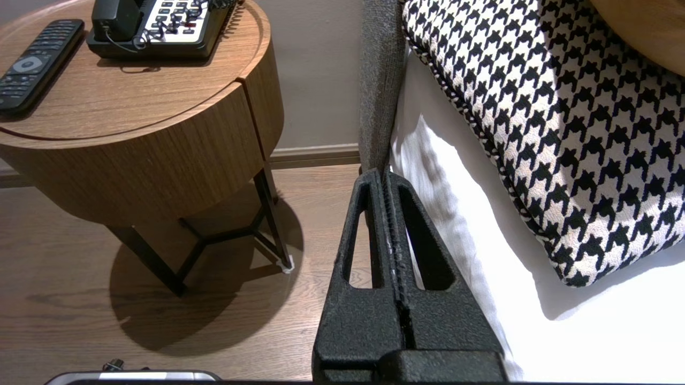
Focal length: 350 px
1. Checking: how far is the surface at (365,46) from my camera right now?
around 552 mm
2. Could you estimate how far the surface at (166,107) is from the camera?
around 387 mm
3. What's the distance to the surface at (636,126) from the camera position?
around 169 mm
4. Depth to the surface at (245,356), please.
around 754 mm
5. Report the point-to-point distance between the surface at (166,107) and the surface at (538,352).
around 420 mm
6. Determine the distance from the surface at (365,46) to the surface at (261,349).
around 659 mm
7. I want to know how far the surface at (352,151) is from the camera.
around 1065 mm
